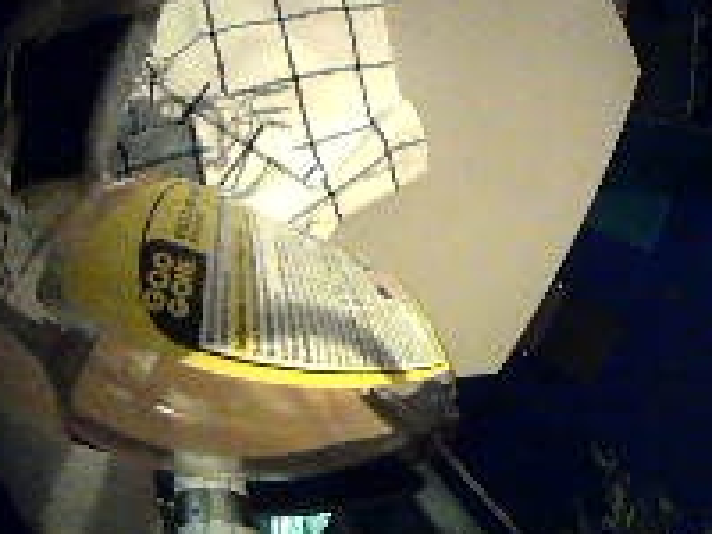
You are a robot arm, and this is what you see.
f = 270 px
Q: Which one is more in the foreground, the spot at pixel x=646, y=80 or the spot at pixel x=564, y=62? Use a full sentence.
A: Between the spot at pixel x=646, y=80 and the spot at pixel x=564, y=62, the one closer to the camera is the spot at pixel x=564, y=62.
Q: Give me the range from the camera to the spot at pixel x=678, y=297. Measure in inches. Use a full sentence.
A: Along the camera's viewing axis, the spot at pixel x=678, y=297 is 27.2 inches out.
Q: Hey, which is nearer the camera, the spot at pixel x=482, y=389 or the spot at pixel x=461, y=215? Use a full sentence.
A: From the camera's viewpoint, the closer of the spot at pixel x=482, y=389 and the spot at pixel x=461, y=215 is the spot at pixel x=461, y=215.
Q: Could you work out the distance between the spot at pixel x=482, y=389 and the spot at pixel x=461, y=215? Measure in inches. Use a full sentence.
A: The spot at pixel x=482, y=389 and the spot at pixel x=461, y=215 are 86.6 inches apart.
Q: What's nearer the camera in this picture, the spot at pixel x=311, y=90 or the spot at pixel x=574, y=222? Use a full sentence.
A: Of the spot at pixel x=311, y=90 and the spot at pixel x=574, y=222, nearest the camera position is the spot at pixel x=311, y=90.
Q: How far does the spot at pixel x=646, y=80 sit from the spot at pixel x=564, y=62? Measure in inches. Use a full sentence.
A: The distance from the spot at pixel x=564, y=62 to the spot at pixel x=646, y=80 is 34.7 inches.
